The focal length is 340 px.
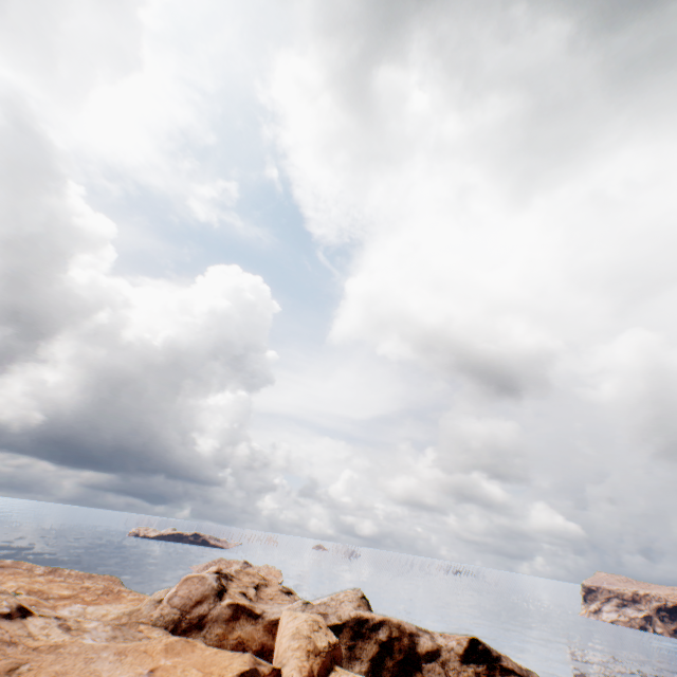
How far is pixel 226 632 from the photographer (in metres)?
34.8

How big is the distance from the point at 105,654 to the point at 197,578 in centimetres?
1823

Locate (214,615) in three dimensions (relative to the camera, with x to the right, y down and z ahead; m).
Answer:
(-13.23, 29.44, 36.03)

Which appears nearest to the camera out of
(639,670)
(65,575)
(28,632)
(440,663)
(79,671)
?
(79,671)

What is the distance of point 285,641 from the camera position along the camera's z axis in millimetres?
27359

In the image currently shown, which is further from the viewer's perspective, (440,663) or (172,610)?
(172,610)

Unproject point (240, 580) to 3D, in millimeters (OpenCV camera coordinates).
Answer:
(-15040, 37154, 52031)

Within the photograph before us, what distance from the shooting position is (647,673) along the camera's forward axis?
70.5 m

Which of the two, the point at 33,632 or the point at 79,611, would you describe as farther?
the point at 79,611

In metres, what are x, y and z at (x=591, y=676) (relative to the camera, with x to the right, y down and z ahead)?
(46.99, 62.68, 62.78)

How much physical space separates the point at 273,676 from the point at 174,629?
1743cm

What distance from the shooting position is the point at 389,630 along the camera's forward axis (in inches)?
1416

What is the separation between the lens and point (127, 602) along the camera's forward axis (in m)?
41.6

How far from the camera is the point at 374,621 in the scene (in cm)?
3666

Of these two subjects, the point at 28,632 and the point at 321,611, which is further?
the point at 321,611

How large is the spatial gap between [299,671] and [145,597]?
3110 centimetres

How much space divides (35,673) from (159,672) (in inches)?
260

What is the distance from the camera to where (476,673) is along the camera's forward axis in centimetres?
3353

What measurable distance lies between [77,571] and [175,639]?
1244 inches

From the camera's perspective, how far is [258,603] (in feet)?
136

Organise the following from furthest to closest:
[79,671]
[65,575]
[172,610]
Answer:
[65,575] > [172,610] > [79,671]

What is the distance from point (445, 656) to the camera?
34.7 m

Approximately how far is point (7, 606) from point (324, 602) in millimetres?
30761
